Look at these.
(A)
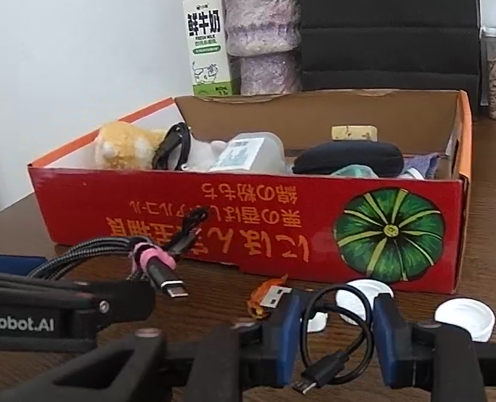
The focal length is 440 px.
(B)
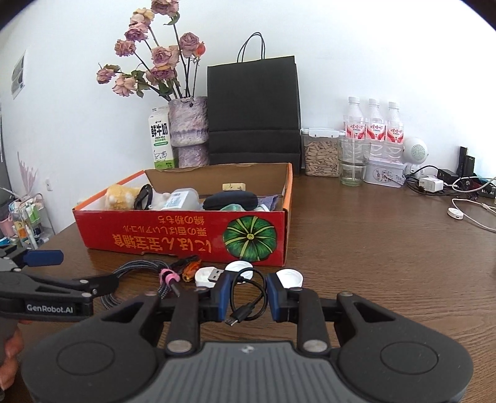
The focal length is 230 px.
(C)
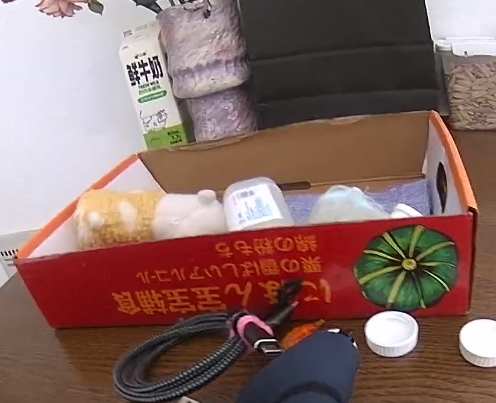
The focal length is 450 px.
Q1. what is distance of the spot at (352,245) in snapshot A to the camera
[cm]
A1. 24.0

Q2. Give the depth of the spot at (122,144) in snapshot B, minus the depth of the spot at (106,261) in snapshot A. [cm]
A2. 52.0

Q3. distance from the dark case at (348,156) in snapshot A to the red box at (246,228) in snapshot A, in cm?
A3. 7.9

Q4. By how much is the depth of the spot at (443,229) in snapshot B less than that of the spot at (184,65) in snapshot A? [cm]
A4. 59.4

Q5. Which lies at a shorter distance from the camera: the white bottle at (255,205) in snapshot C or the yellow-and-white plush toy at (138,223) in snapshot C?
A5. white bottle

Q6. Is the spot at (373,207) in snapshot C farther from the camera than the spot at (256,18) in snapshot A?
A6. no

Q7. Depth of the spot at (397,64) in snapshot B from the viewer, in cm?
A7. 45.9

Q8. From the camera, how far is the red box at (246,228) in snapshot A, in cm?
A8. 26.5

